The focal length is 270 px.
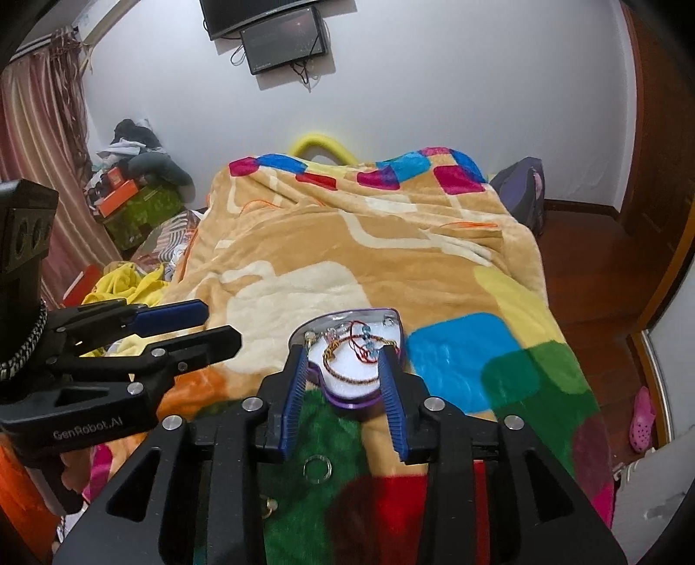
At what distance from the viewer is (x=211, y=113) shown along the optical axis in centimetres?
119.5

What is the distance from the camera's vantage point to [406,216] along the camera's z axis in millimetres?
525

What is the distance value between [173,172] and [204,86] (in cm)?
60.0

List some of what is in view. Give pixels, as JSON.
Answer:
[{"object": "dark monitor", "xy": [282, 31]}, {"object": "silver ring", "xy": [317, 469]}]

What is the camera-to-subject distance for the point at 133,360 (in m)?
0.087

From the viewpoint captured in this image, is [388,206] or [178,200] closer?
[388,206]

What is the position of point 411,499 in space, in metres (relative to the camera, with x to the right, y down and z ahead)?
(0.048, 0.139, 0.131)

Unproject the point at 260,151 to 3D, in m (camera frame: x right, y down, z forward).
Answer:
(-0.448, -0.783, 1.365)

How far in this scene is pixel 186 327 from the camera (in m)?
0.161

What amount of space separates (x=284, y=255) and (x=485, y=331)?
263mm

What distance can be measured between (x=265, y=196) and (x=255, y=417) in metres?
0.621

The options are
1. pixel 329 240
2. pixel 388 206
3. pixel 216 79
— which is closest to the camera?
pixel 329 240

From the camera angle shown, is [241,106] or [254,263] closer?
[254,263]

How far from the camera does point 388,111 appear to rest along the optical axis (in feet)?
3.662

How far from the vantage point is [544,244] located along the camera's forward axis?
42.45 inches

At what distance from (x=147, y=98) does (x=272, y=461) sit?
2.053m

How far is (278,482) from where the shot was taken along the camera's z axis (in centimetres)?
15.8

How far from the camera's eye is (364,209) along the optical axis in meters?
0.549
